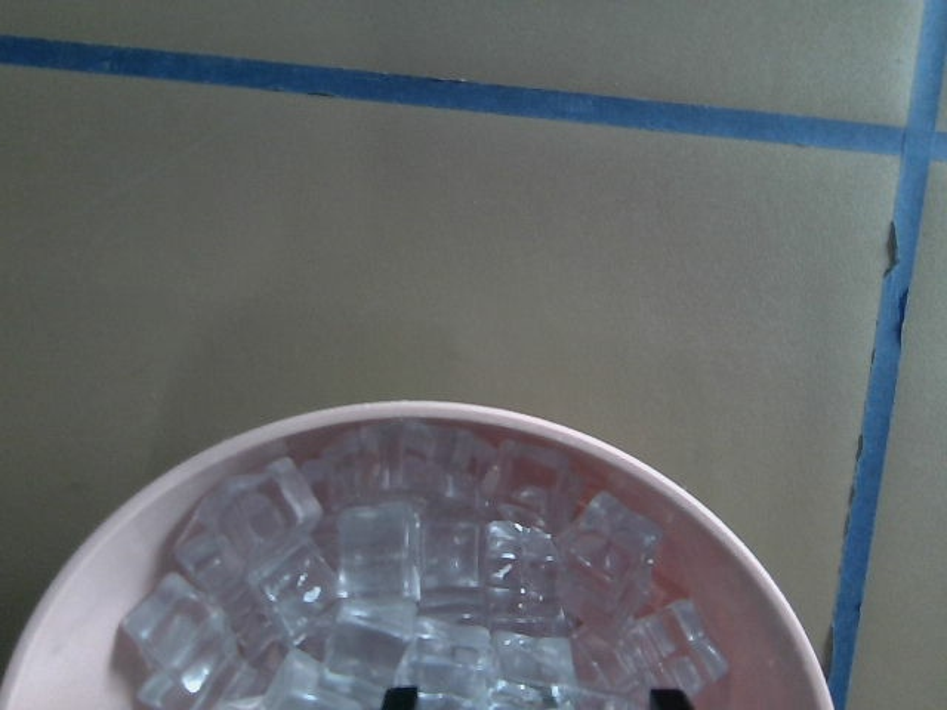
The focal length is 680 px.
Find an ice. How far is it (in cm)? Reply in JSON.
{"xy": [379, 550], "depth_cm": 19.5}
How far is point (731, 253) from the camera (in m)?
0.248
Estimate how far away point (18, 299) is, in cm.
25.0
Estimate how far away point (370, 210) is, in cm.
24.7
